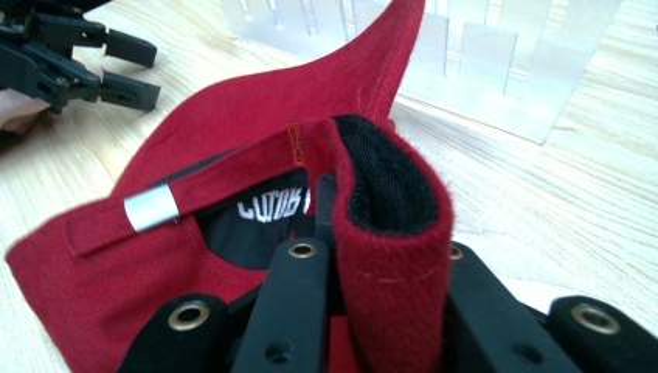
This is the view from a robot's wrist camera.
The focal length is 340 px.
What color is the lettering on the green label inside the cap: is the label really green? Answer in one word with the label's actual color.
Black
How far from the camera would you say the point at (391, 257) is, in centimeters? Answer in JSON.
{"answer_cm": 5.4}
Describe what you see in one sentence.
A black gripper is holding part of a red fabric cap over a light wood-grain surface, with a translucent slotted plastic item behind it and another black gripper at the upper left.
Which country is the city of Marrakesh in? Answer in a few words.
Morocco
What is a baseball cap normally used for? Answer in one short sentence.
It is worn on the head to shade the face from the sun.
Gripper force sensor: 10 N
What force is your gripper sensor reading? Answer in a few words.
10 N
